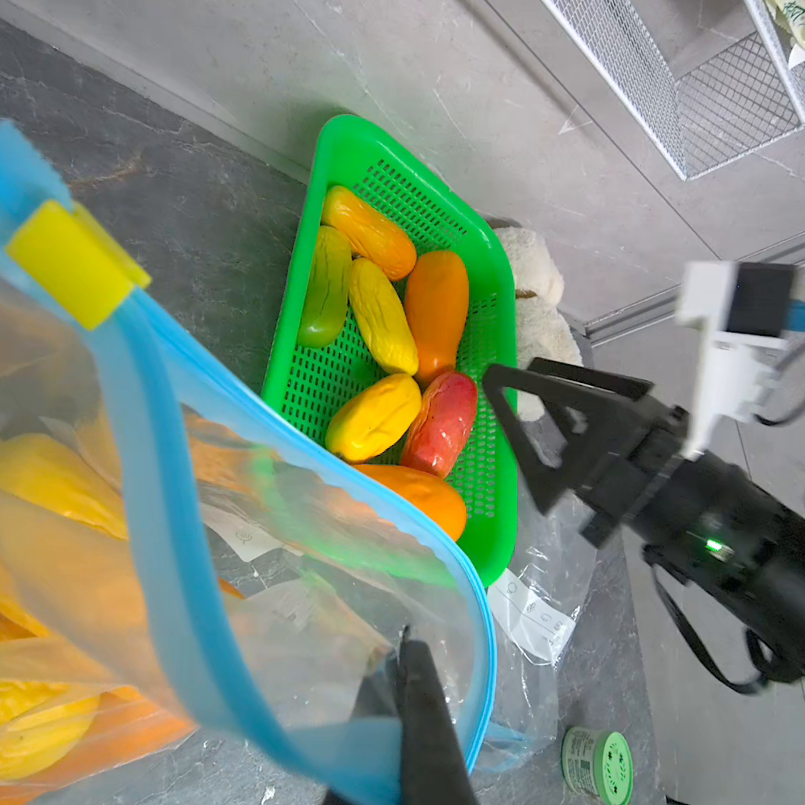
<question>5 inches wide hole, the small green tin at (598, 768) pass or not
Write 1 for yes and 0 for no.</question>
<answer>1</answer>
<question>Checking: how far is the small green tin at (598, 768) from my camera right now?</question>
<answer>Depth: 0.529 meters.</answer>
